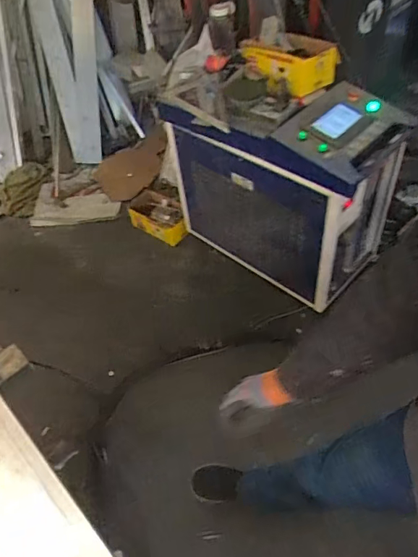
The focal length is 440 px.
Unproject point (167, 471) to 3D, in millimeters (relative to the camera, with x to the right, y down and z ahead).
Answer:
(-144, 666, 1534)

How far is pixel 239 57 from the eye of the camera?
1446 millimetres

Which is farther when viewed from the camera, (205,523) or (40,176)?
(40,176)

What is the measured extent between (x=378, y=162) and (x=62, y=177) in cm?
165.9

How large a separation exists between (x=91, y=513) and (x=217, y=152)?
127.4 cm

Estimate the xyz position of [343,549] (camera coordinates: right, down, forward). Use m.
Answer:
(0.396, 0.795, 1.304)

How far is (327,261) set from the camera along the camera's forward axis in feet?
5.13

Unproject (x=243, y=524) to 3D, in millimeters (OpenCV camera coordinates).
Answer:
(104, 745, 1344)

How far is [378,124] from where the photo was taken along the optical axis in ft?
4.41

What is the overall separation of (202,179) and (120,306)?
27.20 inches

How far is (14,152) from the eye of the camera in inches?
100.86

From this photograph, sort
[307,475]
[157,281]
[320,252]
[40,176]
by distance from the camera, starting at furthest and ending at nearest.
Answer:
[40,176], [157,281], [320,252], [307,475]

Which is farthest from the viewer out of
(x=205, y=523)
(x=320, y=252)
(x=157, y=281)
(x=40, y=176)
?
(x=40, y=176)

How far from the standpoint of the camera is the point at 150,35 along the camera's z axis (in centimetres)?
249.0

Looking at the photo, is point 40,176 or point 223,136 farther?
point 40,176

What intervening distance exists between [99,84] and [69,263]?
3.036ft

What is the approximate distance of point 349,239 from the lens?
1549 mm

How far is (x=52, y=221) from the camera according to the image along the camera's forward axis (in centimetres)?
221.9

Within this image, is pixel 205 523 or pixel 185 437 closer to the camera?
pixel 205 523

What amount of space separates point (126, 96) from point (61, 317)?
46.25 inches

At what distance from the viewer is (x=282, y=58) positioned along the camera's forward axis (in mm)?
1458

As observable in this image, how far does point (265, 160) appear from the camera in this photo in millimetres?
1355

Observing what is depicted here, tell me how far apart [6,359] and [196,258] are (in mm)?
1040
